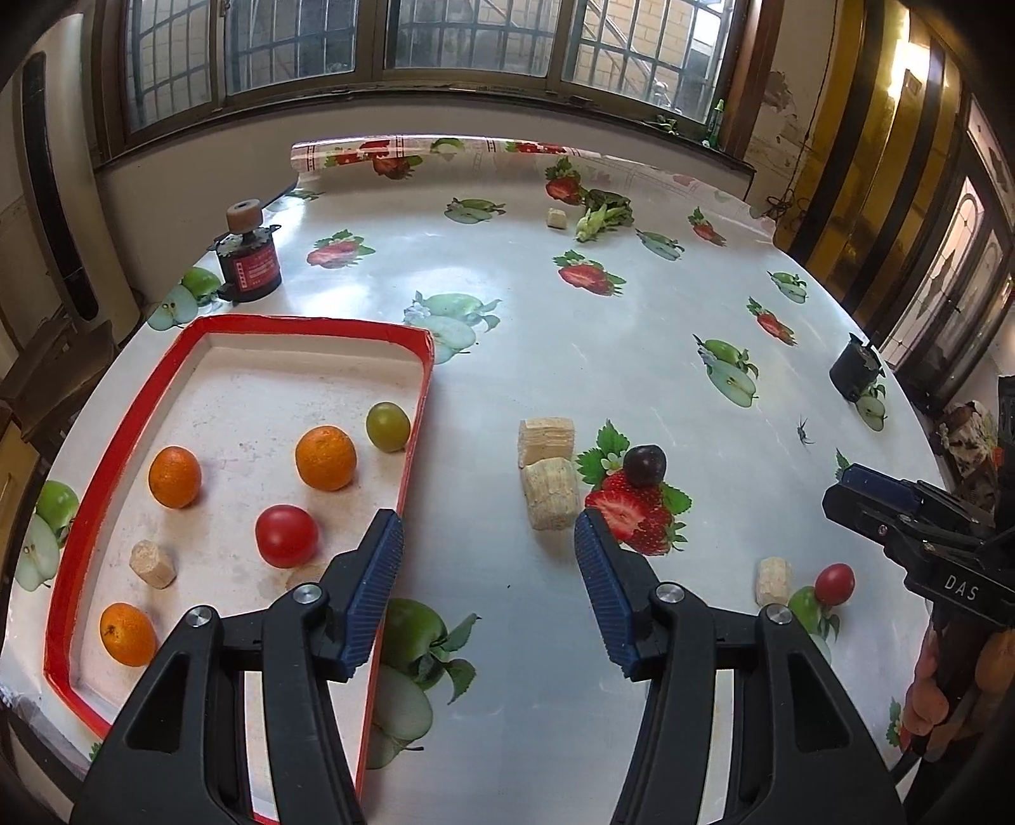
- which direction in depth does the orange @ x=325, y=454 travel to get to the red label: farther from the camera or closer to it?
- farther
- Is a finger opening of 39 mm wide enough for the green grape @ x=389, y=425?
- yes
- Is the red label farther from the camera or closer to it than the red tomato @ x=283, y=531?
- farther
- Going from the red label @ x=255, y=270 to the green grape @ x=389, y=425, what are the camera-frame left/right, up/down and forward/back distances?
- right: 156 mm, down: 136 mm, back: 80 mm
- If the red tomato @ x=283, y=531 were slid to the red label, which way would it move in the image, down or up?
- up
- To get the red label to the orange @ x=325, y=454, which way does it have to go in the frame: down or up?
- down
